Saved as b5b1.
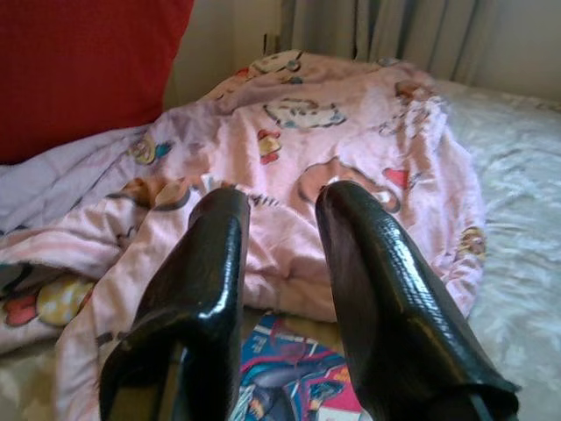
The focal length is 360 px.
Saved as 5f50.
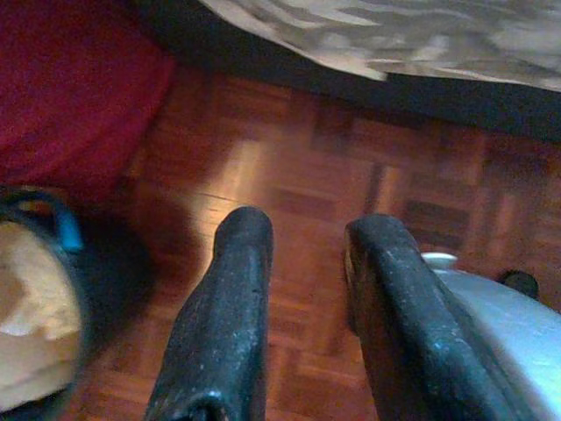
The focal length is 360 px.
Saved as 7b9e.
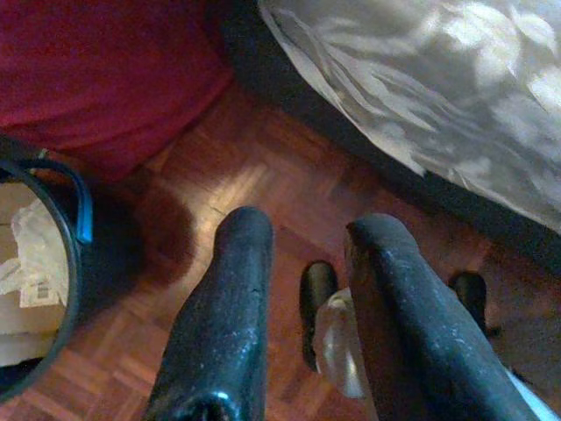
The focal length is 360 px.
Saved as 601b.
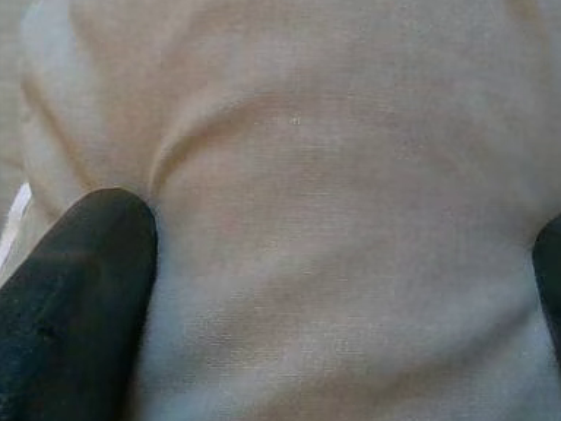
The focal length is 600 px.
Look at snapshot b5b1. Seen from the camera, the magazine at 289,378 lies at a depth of 38cm.
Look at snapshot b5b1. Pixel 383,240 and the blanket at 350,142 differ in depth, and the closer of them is pixel 383,240.
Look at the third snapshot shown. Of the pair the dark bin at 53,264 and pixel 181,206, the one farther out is pixel 181,206.
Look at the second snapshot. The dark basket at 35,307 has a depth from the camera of 51cm.
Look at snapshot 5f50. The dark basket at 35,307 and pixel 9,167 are 21cm apart.
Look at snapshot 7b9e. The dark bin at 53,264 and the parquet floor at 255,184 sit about 34cm from each other.
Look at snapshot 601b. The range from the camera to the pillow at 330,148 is 8cm.
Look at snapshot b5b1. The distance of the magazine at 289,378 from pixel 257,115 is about 63cm.
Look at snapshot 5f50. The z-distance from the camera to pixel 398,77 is 46cm.
